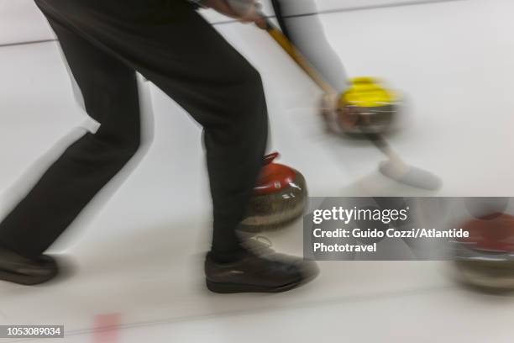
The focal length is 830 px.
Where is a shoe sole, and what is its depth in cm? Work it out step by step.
Position in the image: (249, 287)
Endpoints: (207, 287), (303, 282)
Size in the image = √((303 - 207)² + (287 - 282)²) = 96 px
Physical size ≈ 26.0 cm
Depth = focal length · physical size / size in the image = 830 · 26.0 / 96 = 224.8 cm
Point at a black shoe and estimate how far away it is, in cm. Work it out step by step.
Position in the image: (259, 273)
Endpoints: (206, 277), (318, 270)
Size in the image = √((318 - 206)² + (277 - 270)²) = 112 px
Physical size ≈ 30.4 cm
Depth = focal length · physical size / size in the image = 830 · 30.4 / 112 = 225.3 cm
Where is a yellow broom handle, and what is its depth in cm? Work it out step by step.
Position in the image: (298, 57)
Endpoints: (266, 19), (332, 93)
Size in the image = √((332 - 266)² + (93 - 19)²) = 99 px
Physical size ≈ 28.5 cm
Depth = focal length · physical size / size in the image = 830 · 28.5 / 99 = 238.9 cm
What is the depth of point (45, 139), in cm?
291.9
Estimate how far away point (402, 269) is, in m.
2.31
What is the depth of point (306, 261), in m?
2.33
